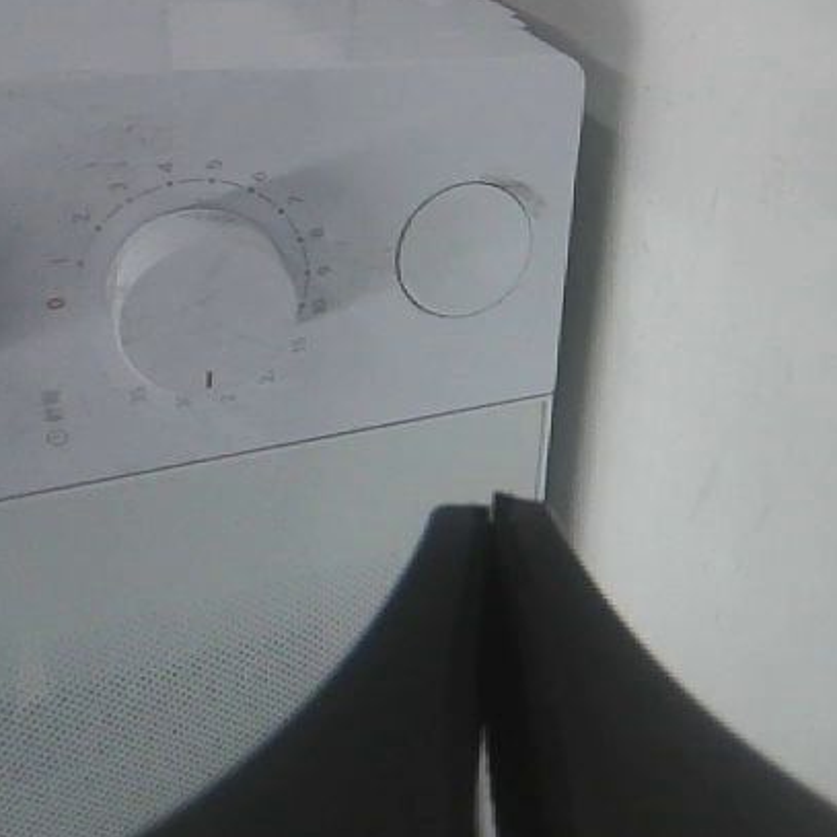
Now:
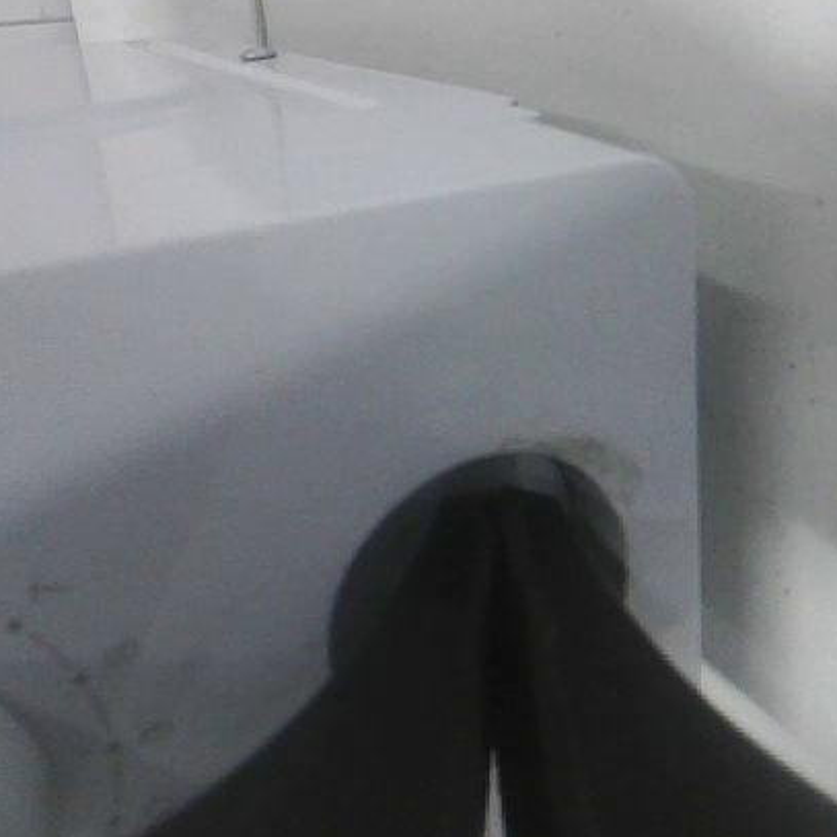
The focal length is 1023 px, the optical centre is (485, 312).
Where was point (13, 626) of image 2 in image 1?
[280, 211]
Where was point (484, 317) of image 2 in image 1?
[481, 118]
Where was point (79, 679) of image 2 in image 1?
[300, 239]
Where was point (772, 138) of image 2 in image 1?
[633, 54]
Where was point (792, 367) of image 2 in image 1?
[628, 169]
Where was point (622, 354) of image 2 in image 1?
[541, 146]
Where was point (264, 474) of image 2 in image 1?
[382, 169]
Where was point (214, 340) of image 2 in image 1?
[371, 109]
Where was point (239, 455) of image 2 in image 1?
[373, 159]
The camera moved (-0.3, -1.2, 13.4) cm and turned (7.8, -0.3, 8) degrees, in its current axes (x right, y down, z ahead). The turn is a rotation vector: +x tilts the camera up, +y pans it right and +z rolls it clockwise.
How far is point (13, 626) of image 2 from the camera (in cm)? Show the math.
Match in image 1: (280, 211)
Lens distortion: small
With the camera's turn undone = (280, 211) rotated by (-7.8, 0.3, -8) degrees = (284, 379)
Shift in x = 284 − 13 = 271 px
Pixels from centre = 284 − 485 = -201 px
Depth = (focal length × move right − pixels from centre × move ahead) / shift = (1023 × (-0.3) − (-201) × 13.4) / 271 = (-306.9 − (-2693.4)) / 271 = 2386.5 / 271 = 8.8 cm
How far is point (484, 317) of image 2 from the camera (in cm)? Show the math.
Match in image 1: (481, 118)
Lens distortion: small
With the camera's turn undone = (481, 118) rotated by (-7.8, 0.3, -8) degrees = (469, 261)
Shift in y = 261 − 317 = -56 px
Pixels from centre = 261 − 312 = -51 px
Depth = (focal length × move down − pixels from centre × move ahead) / shift = (1023 × (-1.2) − (-51) × 13.4) / (-56) = (-1227.6 − (-683.4)) / (-56) = -544.2 / (-56) = 9.7 cm
